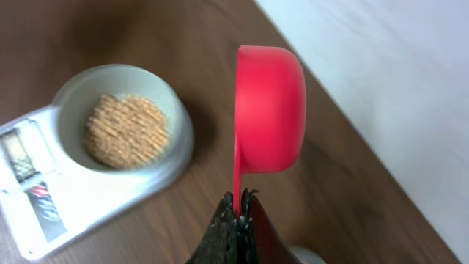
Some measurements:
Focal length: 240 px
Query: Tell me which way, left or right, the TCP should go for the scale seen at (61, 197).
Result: Relative to the end effector, the scale seen at (61, 197) falls on the left.
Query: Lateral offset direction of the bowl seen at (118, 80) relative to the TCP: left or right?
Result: The lateral correction needed for the bowl seen at (118, 80) is to the left.
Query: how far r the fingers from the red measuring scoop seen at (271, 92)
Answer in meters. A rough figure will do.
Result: The straight-line distance between the gripper tips and the red measuring scoop seen at (271, 92) is 0.05 meters.
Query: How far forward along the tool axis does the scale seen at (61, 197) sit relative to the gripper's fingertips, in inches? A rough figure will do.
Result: Along the tool axis, the scale seen at (61, 197) sits beyond the tool tip by 5 inches.
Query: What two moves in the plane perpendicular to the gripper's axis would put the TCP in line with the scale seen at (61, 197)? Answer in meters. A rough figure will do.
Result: Aligning the claw with the scale seen at (61, 197) in the end effector's frame takes 0.19 meters to the left and 0.11 meters down.
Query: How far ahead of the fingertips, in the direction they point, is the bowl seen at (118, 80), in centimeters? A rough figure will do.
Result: The approach-axis offset between the TCP and the bowl seen at (118, 80) is 20 centimeters.
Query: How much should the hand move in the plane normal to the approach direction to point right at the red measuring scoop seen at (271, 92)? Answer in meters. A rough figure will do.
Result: The in-plane displacement from the gripper axis to the red measuring scoop seen at (271, 92) amounts to 0.02 meters to the right and 0.05 meters up.
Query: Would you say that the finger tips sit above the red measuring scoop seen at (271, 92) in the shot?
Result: No.
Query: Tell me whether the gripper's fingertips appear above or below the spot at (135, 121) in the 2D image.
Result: The gripper's fingertips appear below the spot at (135, 121) in the 2D image.
